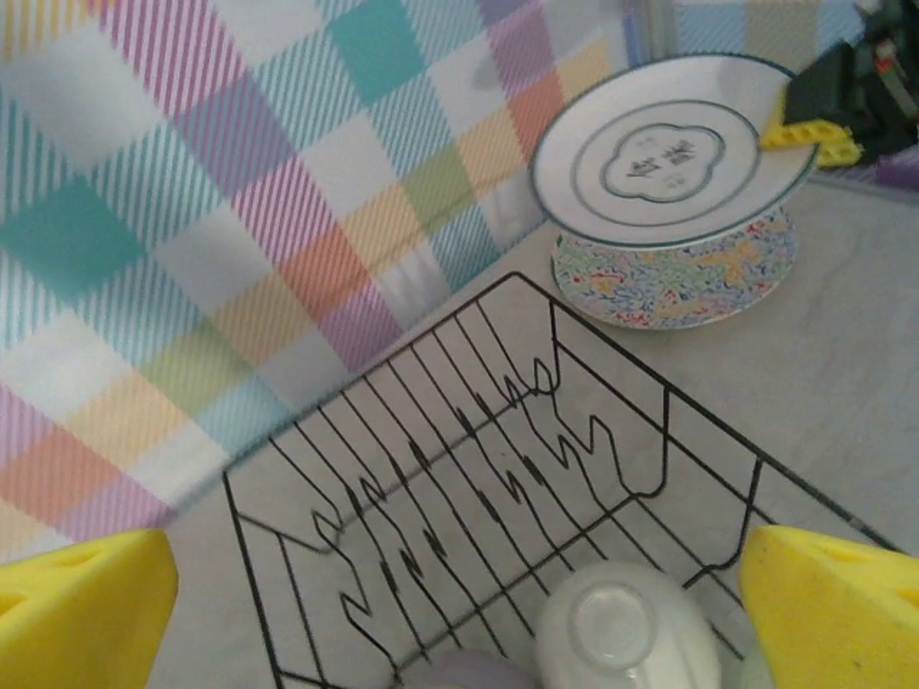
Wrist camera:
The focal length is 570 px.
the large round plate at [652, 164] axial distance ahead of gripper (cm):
38
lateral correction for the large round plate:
right
